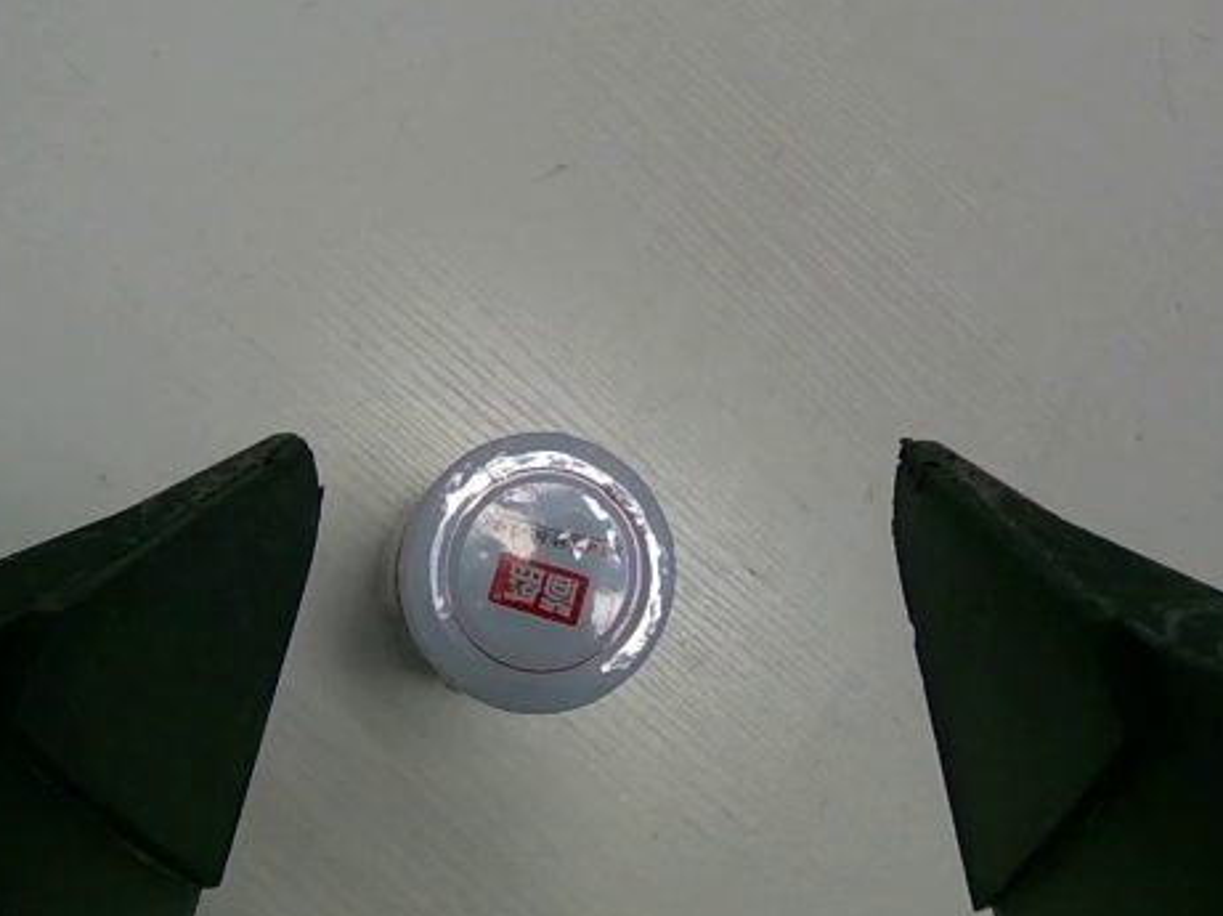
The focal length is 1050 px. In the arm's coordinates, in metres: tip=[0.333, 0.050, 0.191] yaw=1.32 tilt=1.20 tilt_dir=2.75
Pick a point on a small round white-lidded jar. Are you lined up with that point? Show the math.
Small round white-lidded jar: at (537, 553)
Where the gripper would land, going straight down: (486, 524)
Gap right in the image ~ 0.011 m
Gap up in the image ~ -0.006 m
Image right, in the arm's axes = (cos(yaw), sin(yaw)) = (cos(1.32), sin(1.32)) = (0.248, 0.969)
Image up, in the arm's axes = (-sin(yaw), cos(yaw)) = (-0.969, 0.248)
Move = gap right * image right + gap up * image up = 0.011 * (0.248, 0.969) + (-0.006) * (-0.969, 0.248) = (0.009, 0.009) m
New position = tip + move = (0.333, 0.050) + (0.009, 0.009) = (0.342, 0.059) m
Distance to move = sqrt(0.009**2 + 0.009**2) = 0.013 m
Lined up (within 0.02 m)? 0.013 < 0.02, so yes
